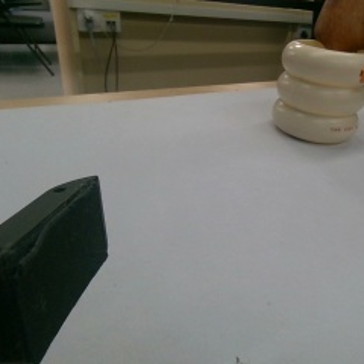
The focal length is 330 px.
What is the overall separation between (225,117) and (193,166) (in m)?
0.137

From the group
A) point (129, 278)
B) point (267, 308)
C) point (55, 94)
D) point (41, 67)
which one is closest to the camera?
point (267, 308)

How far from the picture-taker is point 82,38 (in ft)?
4.870

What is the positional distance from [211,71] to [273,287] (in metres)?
1.720

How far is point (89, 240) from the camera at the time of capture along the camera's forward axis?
0.087m

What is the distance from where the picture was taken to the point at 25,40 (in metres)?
3.174

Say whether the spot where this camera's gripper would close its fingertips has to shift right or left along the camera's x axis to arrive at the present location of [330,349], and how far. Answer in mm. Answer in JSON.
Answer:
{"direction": "right", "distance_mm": 45}

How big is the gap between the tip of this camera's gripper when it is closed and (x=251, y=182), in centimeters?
17.8

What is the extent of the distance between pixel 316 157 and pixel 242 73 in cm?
162.9

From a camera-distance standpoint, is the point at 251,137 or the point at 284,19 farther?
the point at 284,19

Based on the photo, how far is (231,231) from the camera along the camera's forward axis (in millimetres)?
228

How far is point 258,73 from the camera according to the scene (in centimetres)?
186.9

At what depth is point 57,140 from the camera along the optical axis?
341 millimetres

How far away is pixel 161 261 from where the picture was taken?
8.05 inches

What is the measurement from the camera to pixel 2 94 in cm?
258.5

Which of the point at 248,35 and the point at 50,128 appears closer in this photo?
the point at 50,128

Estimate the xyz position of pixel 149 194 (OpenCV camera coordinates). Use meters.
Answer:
(-0.024, 0.010, 0.264)

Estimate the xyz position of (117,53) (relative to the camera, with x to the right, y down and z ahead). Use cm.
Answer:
(-28.7, -58.8, 156.8)

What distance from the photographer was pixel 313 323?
0.537ft

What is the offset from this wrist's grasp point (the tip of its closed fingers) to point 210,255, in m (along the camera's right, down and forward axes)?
(-0.009, 0.045, 0.099)

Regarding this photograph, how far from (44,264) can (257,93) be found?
0.506m

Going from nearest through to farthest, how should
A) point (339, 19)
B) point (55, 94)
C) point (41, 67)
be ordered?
point (339, 19) < point (55, 94) < point (41, 67)

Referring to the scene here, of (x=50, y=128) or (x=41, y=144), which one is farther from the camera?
(x=50, y=128)

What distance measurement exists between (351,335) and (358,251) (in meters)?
0.071

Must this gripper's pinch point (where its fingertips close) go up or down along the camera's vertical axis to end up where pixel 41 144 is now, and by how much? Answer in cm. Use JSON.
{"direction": "up", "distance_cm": 3.7}

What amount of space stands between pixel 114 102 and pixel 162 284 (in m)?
0.314

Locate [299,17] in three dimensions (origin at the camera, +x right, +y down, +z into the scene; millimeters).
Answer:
(639, -897, 1708)
